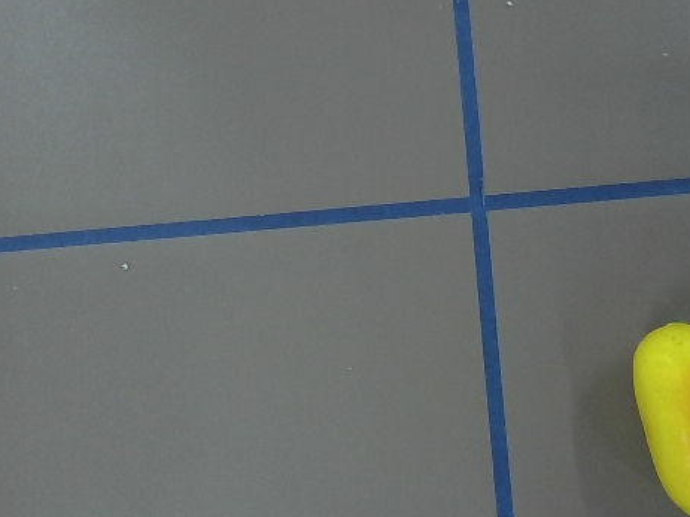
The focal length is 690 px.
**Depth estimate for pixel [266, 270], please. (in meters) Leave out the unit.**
0.442

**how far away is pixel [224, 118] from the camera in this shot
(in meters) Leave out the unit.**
0.453

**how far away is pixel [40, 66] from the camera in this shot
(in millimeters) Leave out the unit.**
466

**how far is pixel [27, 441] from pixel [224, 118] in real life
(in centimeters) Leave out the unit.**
24.5

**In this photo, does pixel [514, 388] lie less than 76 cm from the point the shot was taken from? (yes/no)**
Yes.

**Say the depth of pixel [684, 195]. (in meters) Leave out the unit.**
0.425

